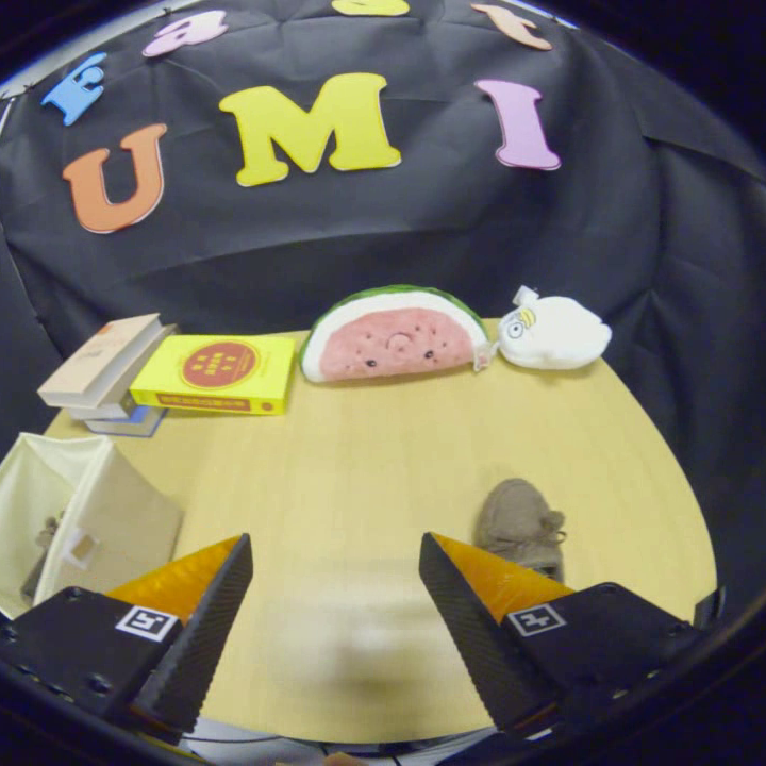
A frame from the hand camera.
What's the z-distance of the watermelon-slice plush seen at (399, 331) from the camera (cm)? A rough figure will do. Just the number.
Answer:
51
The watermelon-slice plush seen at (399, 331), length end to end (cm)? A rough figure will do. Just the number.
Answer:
28
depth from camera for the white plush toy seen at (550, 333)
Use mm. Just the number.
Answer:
471
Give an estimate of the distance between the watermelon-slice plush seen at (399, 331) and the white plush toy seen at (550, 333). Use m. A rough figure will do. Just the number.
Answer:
0.25
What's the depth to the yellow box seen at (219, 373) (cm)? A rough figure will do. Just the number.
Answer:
54
